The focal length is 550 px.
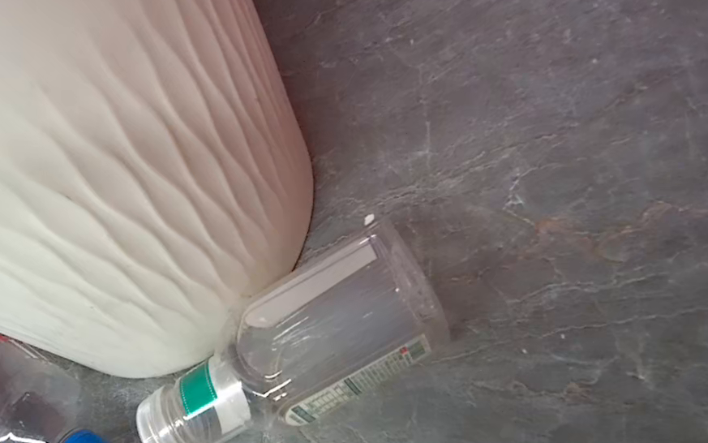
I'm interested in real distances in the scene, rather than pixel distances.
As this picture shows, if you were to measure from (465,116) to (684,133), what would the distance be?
0.351 ft

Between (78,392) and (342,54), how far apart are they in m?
0.284

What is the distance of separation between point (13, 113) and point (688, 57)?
335mm

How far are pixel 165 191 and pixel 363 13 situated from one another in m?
0.258

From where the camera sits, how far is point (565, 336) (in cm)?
28.4

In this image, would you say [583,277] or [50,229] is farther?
[583,277]

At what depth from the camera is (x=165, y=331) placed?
0.891 feet

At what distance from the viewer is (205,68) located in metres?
0.216

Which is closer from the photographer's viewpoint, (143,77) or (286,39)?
(143,77)

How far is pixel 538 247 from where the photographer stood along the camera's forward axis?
30.9cm

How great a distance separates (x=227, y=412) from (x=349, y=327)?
7.4 centimetres

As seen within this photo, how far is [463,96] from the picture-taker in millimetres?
368

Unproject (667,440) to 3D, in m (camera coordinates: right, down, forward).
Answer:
(0.129, 0.088, 0.253)

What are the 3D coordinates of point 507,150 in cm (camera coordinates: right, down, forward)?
(8.2, -3.5, 34.2)

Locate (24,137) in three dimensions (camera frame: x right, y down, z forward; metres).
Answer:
(-0.103, -0.025, 0.158)

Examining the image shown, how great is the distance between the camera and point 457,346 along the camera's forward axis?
29.2 centimetres

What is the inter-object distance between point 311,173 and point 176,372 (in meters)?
0.146

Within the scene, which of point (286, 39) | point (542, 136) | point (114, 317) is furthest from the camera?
point (286, 39)

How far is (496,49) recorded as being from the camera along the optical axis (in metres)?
0.378

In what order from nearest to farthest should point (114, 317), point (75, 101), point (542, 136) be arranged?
point (75, 101), point (114, 317), point (542, 136)

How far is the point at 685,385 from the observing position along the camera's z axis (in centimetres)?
26.3

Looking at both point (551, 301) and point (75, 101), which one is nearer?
point (75, 101)

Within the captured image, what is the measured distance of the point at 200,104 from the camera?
21.7cm
